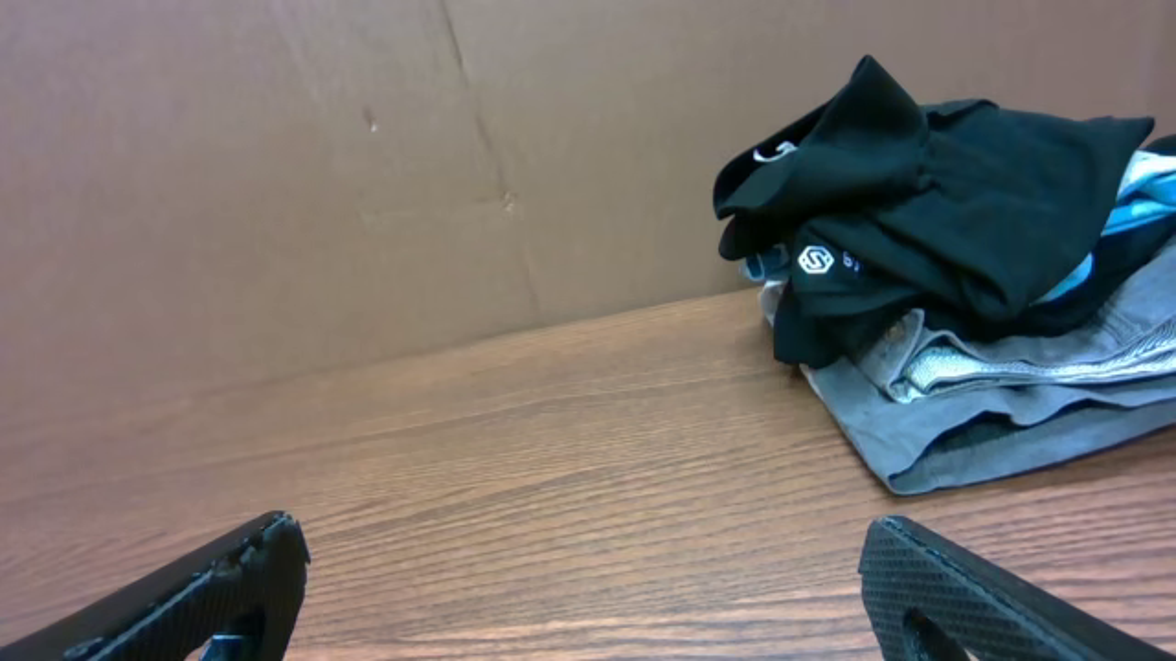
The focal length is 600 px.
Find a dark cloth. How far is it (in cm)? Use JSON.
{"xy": [941, 202], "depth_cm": 34.2}
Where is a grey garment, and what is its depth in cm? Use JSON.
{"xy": [958, 439], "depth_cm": 32.6}
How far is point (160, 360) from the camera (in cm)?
69.6
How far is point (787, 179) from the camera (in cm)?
35.8
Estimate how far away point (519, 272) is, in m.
0.635
